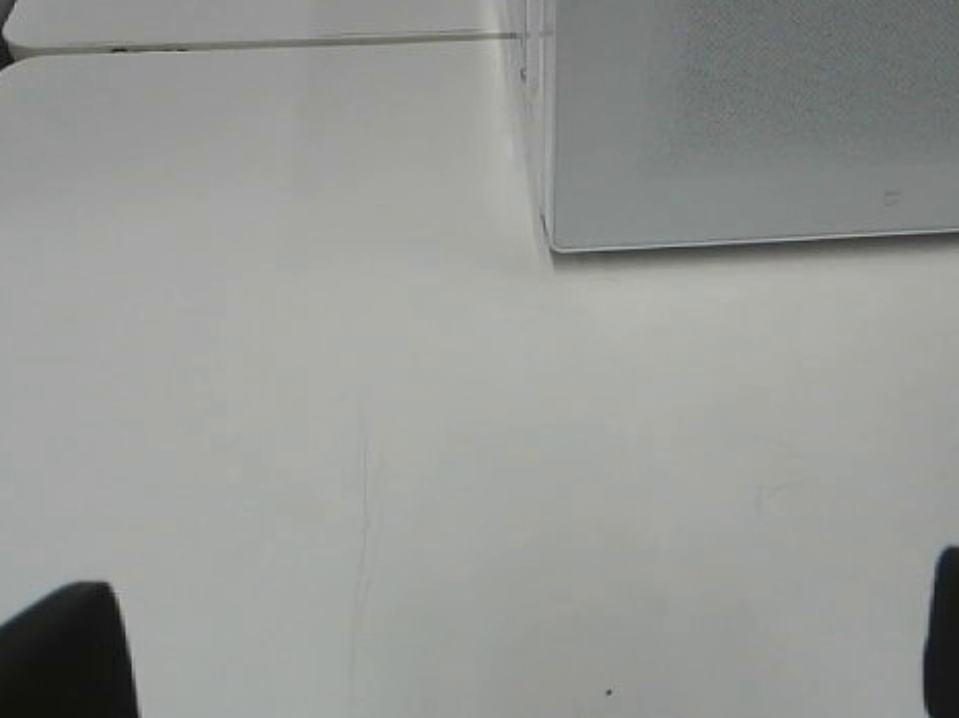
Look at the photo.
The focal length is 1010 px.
Operator: How far must I translate sideways so my jaws align with the microwave oven (mm)? A rough figure will do.
Robot: right by 92 mm
Operator: Teleop check — nudging the hand 200 mm forward, would it still be short of the microwave oven?
Robot: yep
Operator: Find how much the microwave oven is above or below the end effector axis, per the wrist camera. Report lengths in mm. A rough figure will do.
Robot: up by 35 mm
